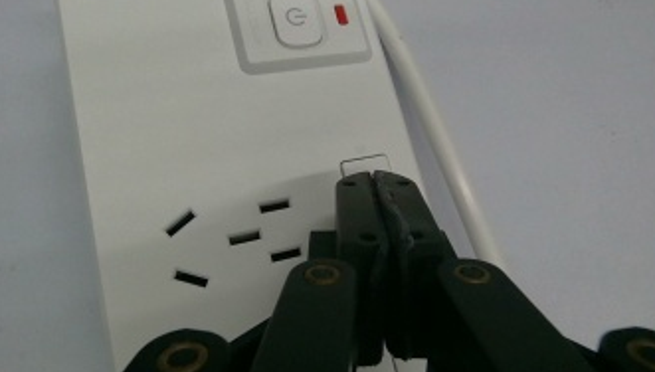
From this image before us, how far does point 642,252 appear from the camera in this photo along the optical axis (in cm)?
15.8

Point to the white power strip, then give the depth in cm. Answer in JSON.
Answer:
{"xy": [171, 135], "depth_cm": 11.1}

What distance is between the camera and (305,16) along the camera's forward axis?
0.413 feet

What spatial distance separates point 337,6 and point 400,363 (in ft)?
0.333

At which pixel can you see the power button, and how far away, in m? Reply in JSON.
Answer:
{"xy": [295, 16], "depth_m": 0.125}

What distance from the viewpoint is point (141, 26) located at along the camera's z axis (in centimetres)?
11.8

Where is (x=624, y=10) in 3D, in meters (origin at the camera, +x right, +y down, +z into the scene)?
(0.134, -0.079, 0.191)

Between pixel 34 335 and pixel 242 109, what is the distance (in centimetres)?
8.1

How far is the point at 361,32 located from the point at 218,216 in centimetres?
6.8

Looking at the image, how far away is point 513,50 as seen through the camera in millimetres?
172

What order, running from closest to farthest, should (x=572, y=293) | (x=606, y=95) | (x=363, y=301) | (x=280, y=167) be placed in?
(x=363, y=301) → (x=280, y=167) → (x=572, y=293) → (x=606, y=95)

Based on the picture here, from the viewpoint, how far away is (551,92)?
170 millimetres

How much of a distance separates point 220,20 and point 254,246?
0.210ft

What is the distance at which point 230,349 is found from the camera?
6.3 cm

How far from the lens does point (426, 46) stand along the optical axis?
0.165 meters

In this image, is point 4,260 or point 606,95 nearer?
point 4,260

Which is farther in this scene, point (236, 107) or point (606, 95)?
point (606, 95)

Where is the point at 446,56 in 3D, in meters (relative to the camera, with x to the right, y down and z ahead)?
(0.046, -0.050, 0.165)

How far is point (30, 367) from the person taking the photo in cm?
11.2
